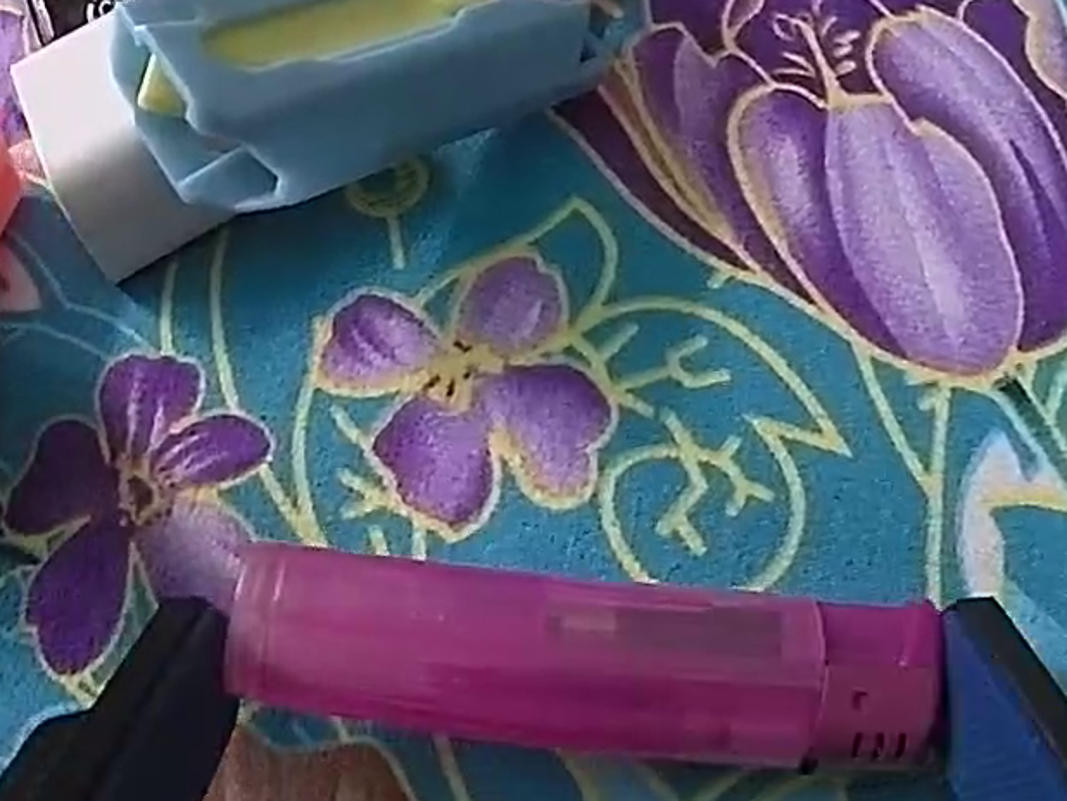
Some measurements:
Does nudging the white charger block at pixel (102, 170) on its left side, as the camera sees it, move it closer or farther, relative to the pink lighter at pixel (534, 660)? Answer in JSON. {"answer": "closer"}
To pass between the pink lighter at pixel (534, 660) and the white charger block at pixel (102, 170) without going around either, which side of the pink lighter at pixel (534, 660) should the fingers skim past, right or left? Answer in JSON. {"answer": "left"}
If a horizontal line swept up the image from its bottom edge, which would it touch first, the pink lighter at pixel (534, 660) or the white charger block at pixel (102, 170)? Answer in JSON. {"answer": "the pink lighter"}
